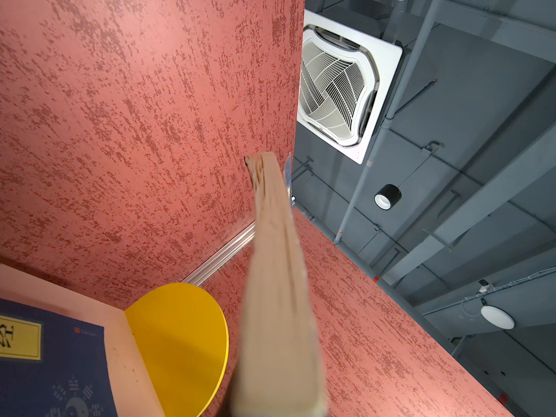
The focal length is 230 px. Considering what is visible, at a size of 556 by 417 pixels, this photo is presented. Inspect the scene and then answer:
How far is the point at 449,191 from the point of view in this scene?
8.601 ft

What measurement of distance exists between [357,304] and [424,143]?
237.6cm

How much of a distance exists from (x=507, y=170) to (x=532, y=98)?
60.6cm

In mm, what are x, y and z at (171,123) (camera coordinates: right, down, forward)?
(-168, -125, 364)

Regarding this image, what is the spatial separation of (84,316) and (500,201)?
2322 millimetres

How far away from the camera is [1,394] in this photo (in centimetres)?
15.0

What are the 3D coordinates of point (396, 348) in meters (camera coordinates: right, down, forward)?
(0.329, 0.364, 0.665)

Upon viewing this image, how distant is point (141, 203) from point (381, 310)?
2.281 ft

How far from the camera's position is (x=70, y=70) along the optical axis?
0.244 metres

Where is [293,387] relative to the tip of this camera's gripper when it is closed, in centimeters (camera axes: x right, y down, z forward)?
(0.8, -0.3, -3.0)

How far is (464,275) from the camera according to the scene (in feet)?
10.265

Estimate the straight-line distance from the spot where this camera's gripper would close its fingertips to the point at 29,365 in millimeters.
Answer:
217

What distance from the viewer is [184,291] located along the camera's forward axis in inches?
15.99

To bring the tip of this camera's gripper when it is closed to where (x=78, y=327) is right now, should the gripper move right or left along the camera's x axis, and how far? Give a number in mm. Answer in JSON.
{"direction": "left", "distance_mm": 209}

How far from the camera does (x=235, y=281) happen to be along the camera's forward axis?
760 mm

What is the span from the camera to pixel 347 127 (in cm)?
202.2

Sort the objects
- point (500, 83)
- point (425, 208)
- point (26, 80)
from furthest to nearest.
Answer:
point (425, 208) > point (500, 83) > point (26, 80)

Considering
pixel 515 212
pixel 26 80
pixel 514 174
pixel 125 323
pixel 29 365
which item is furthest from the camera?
pixel 515 212

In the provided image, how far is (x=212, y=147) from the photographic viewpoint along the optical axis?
17.86 inches

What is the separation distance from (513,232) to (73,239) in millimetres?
3297

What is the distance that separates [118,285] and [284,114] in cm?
53.6

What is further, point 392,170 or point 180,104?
point 392,170

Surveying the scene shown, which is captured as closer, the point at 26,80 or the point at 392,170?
the point at 26,80

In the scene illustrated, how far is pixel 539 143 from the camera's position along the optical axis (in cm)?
138.0

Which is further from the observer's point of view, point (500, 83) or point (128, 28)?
point (500, 83)

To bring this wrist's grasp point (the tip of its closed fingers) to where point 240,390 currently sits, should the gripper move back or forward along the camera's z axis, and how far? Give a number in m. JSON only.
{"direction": "back", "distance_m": 0.033}

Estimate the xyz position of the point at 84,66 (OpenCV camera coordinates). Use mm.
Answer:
(-214, -148, 250)
